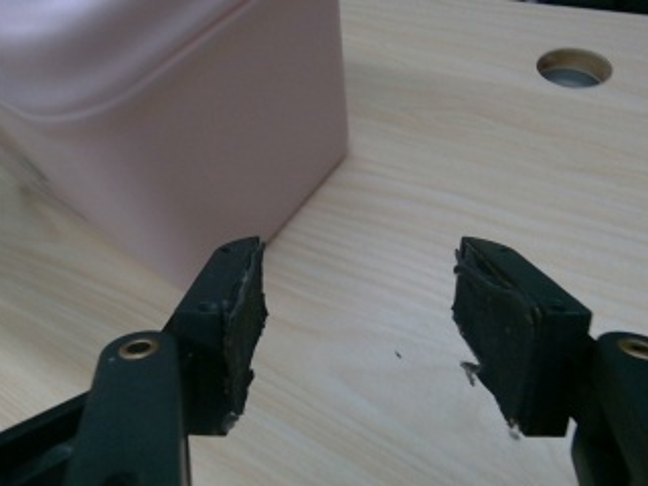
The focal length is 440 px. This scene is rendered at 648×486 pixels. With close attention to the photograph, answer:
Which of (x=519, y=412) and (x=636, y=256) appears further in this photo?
(x=636, y=256)

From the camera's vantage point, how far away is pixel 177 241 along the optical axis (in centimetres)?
19.8

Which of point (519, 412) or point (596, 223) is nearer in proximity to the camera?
point (519, 412)

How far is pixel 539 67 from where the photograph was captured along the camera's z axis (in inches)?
13.00

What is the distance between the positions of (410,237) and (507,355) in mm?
169

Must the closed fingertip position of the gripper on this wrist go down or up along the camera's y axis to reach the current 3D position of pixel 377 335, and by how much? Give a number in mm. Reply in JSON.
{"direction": "down", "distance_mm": 38}

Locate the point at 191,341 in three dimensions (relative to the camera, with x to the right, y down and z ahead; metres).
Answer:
(-0.022, 0.016, 0.073)

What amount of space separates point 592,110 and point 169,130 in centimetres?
26.9

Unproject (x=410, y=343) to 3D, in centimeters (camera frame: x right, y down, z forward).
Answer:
(4.1, 4.8, 21.0)

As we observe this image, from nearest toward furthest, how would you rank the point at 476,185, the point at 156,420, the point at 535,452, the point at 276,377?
the point at 156,420
the point at 535,452
the point at 276,377
the point at 476,185

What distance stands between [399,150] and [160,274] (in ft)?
0.542

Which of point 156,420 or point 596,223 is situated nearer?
point 156,420

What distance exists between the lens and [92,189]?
179mm

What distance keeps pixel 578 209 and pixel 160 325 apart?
23.5 centimetres

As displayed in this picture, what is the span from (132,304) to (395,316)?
0.469 feet

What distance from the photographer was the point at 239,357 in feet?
0.261

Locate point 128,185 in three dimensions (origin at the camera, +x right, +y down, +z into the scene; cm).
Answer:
(-7.4, -2.2, 16.7)

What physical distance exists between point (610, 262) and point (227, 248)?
0.680ft

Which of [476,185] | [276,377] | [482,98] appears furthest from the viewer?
[482,98]

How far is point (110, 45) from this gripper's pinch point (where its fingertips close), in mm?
100

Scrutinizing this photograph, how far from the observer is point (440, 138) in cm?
28.9

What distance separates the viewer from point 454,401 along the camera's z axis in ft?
0.629

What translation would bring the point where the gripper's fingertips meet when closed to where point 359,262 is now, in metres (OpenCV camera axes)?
(0.011, 0.004, 0.128)

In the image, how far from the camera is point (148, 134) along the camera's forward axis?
15.6 cm

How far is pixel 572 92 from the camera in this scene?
30.2 centimetres

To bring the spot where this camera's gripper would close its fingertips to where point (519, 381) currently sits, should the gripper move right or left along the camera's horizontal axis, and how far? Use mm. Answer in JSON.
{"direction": "right", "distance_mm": 25}

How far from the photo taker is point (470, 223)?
0.809 feet
